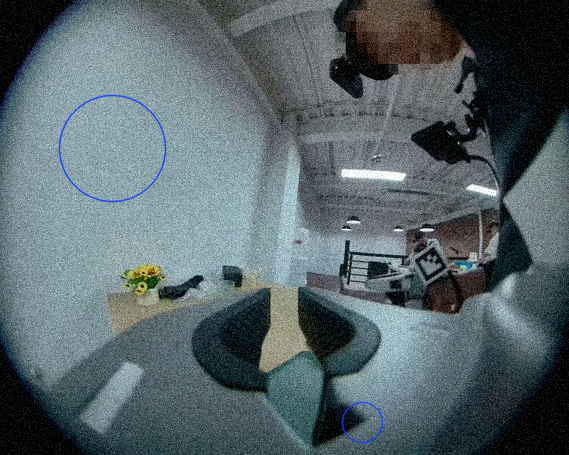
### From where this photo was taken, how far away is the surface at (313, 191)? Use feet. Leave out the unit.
14.2

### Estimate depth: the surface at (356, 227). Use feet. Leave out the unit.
14.9

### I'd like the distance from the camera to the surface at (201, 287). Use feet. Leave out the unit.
2.1

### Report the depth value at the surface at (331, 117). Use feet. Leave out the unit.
5.5

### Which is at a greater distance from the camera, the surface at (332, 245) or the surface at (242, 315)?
surface at (332, 245)

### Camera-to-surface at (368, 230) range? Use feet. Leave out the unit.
14.4

